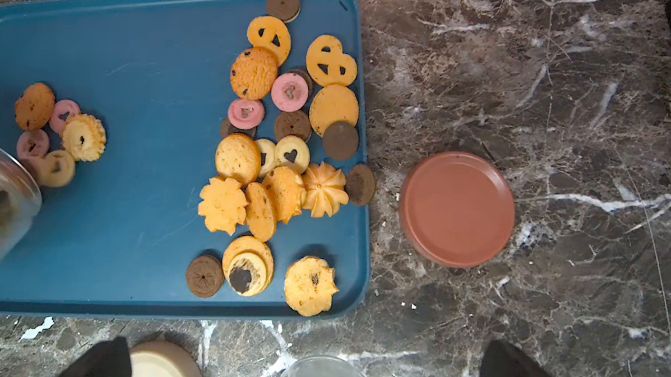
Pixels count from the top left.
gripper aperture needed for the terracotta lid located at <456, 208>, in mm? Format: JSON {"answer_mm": 83}
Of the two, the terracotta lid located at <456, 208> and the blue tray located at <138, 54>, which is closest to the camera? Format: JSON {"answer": "terracotta lid"}
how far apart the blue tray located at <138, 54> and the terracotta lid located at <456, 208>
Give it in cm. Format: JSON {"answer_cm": 30.6}
